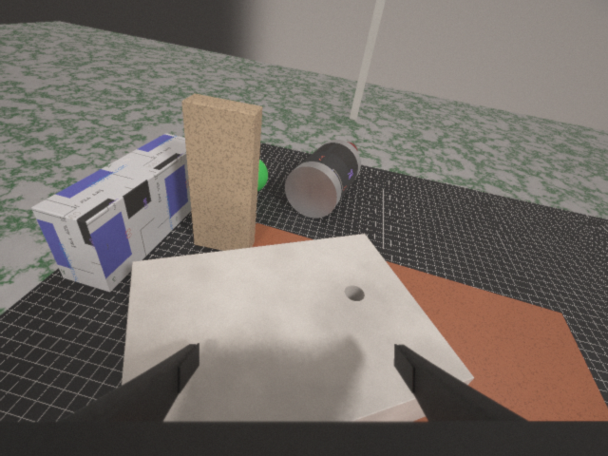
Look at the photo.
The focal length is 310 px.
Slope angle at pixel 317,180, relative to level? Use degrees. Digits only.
90
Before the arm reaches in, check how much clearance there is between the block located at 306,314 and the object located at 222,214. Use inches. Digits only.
1.3
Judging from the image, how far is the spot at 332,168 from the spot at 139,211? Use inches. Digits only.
7.4
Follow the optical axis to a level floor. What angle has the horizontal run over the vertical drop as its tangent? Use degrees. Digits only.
53
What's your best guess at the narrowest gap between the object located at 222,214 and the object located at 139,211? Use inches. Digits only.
1.1
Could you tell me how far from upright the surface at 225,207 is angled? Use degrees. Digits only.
0
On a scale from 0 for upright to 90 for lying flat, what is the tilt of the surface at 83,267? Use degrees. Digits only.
0
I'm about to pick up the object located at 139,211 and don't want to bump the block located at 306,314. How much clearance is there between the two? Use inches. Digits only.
1.0
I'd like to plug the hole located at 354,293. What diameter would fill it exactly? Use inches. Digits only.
0.6
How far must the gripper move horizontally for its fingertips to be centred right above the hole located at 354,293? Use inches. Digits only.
2.9
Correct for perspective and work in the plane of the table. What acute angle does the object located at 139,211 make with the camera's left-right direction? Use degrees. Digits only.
76
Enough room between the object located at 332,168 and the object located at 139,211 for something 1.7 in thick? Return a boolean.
true
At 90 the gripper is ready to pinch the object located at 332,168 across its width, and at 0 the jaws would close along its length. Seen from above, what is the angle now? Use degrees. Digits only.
66
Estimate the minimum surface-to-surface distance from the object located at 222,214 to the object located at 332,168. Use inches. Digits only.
2.9
